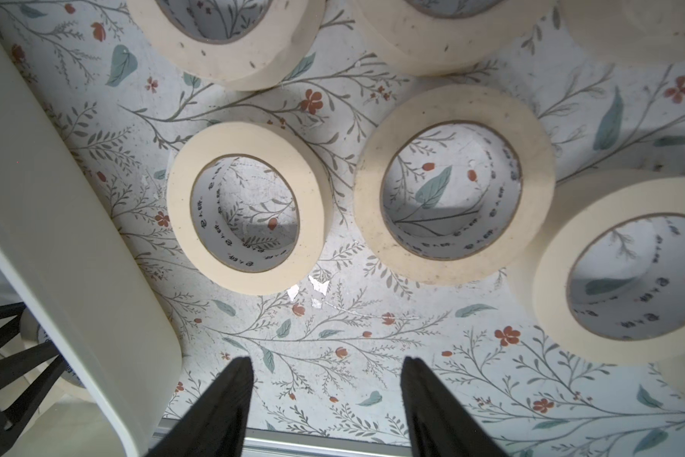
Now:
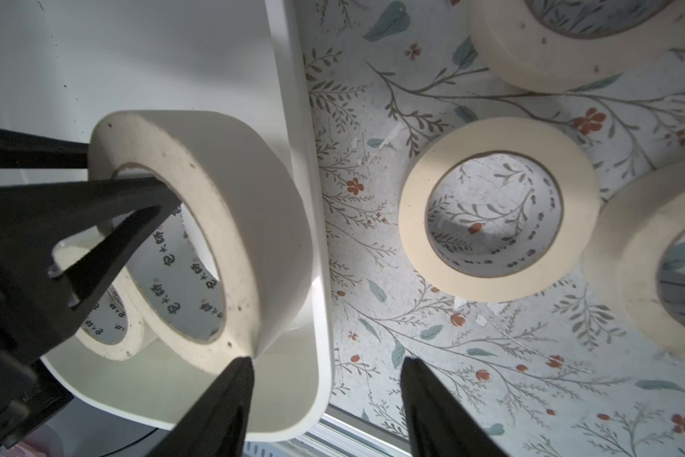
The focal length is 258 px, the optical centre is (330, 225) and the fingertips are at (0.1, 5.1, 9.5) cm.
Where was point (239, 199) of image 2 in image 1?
out of view
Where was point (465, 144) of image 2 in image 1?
[192, 160]
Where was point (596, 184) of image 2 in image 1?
[310, 159]
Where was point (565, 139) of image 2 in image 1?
[261, 130]
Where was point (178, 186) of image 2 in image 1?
out of view
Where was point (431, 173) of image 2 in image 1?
[182, 193]
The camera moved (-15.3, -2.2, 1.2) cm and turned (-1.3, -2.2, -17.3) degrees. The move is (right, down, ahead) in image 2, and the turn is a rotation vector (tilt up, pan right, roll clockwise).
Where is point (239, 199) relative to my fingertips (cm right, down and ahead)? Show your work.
In image 1: out of view, so can't triangulate
Depth ≈ 9.6 cm
Right of the camera = (x - centre x) * depth / focal length = (239 - 330) * 9.6 / 258 = -3.4 cm
Down from the camera = (y - centre y) * depth / focal length = (199 - 225) * 9.6 / 258 = -1.0 cm
Offset = (right, down, depth) - fingertips = (-3.4, -1.0, 9.6) - (0.1, 5.1, 9.5) = (-3.5, -6.1, 0.1) cm
Between the fingers? no
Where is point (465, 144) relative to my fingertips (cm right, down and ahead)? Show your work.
In image 1: (192, 160)
Lens distortion: small
Without the rotation = (192, 160) rotated by (1.3, 2.2, 17.3) degrees = (229, 119)
Disparity in x = 229 - 465 = -236 px
Pixels from centre = 229 - 330 = -101 px
Depth = (focal length * move right - pixels from centre * move ahead) / disparity = (258 * (-15.3) - (-101) * 1.2) / (-236) = (-3947.4 - (-121.2)) / (-236) = -3826.2 / (-236) = 16.2 cm
Right of the camera ≈ 8.5 cm
Down from the camera ≈ -4.8 cm
Offset = (right, down, depth) - fingertips = (8.5, -4.8, 16.2) - (0.1, 5.1, 9.5) = (8.4, -9.9, 6.7) cm
Between the fingers? no
